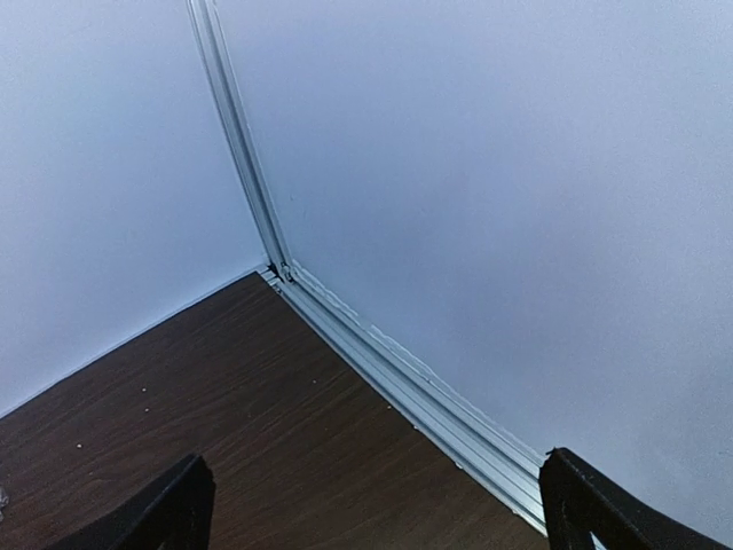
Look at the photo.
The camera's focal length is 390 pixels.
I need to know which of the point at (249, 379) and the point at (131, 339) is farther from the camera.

The point at (131, 339).

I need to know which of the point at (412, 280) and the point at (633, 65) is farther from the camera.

The point at (412, 280).

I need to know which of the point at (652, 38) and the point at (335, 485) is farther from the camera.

The point at (335, 485).

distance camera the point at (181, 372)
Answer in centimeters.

41.2 cm.

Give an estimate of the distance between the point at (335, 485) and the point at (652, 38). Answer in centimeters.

33.9 cm.

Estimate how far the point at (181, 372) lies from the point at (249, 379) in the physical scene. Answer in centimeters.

9.7 cm.

